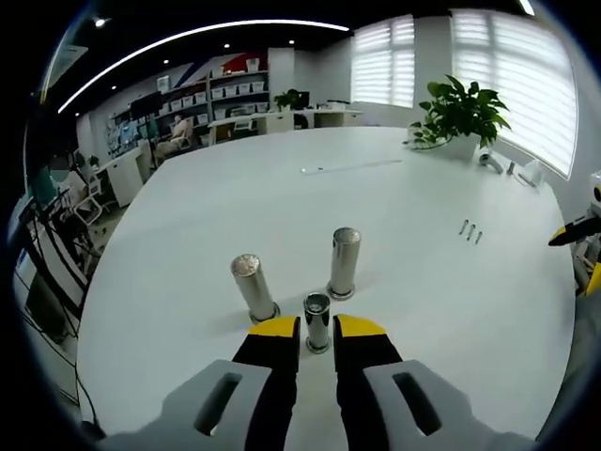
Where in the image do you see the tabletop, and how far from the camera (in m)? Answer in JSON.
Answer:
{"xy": [423, 197], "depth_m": 0.322}

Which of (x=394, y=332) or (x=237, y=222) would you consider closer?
(x=394, y=332)

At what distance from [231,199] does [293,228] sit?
0.146 m

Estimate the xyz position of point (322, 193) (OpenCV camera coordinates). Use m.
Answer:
(0.016, -0.061, 0.333)

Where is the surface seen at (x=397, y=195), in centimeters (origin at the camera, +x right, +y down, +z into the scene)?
(14.8, -5.9, 32.5)

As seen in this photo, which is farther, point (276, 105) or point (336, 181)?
point (276, 105)

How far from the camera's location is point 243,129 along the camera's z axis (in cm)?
382.5

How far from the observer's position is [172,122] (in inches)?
132.45

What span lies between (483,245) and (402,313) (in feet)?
0.615

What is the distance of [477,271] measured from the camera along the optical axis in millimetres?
178

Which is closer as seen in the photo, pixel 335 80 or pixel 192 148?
pixel 192 148

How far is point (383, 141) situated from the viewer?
70.8 cm

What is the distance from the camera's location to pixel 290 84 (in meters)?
4.090

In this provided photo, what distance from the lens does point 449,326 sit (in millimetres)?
132

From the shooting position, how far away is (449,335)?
0.125 m

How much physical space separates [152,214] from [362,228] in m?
0.386

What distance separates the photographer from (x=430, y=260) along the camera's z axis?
19.9 cm

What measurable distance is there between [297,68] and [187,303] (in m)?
5.673
